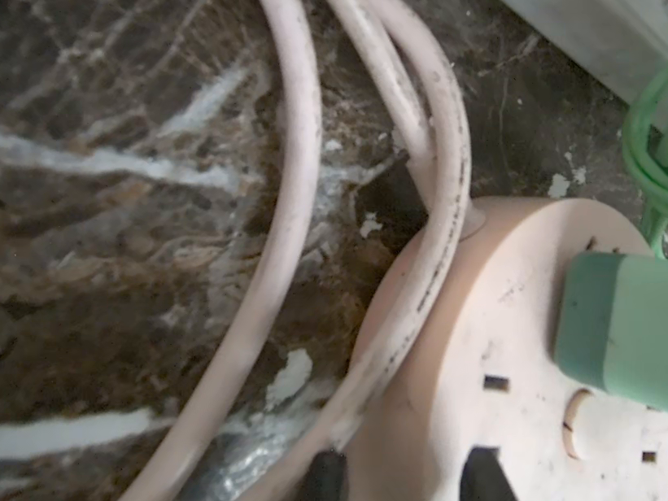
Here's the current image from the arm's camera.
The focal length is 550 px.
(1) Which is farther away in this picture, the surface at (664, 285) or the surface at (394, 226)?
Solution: surface at (394, 226)
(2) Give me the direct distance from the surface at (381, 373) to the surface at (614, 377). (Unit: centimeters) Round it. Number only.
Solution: 5
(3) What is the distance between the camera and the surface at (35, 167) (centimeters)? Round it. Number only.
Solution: 9
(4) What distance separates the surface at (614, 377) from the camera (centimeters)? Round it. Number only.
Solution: 11
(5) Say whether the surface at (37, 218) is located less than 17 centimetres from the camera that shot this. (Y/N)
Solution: Y
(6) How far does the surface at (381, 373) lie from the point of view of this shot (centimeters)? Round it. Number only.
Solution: 10
